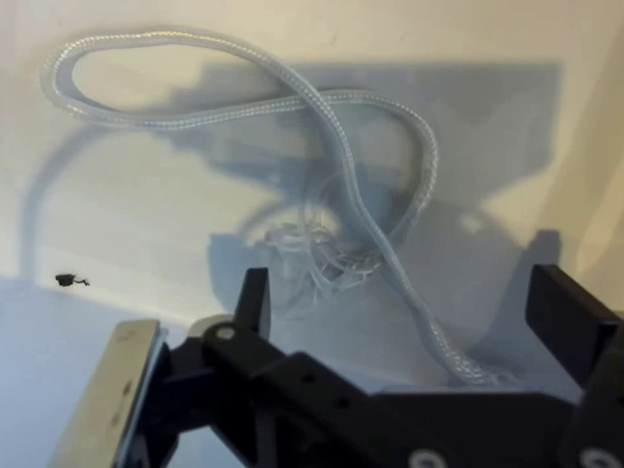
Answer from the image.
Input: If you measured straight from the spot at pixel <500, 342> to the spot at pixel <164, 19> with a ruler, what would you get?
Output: 213 mm
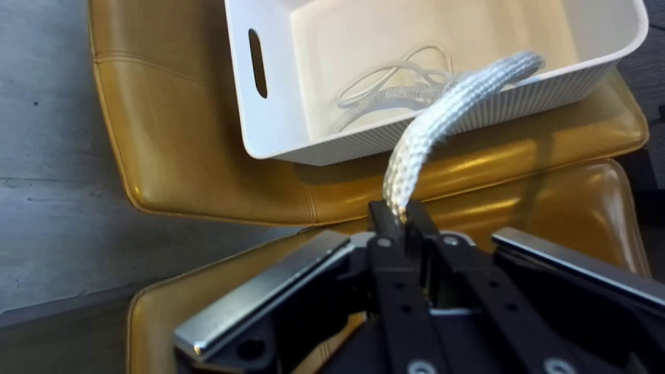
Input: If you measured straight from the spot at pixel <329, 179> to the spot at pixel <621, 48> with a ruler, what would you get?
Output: 362 mm
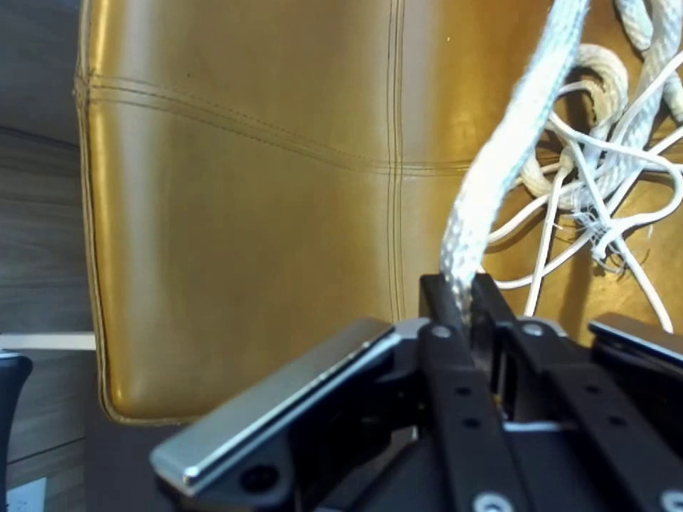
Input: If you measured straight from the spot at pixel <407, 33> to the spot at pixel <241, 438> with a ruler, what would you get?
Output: 464 mm
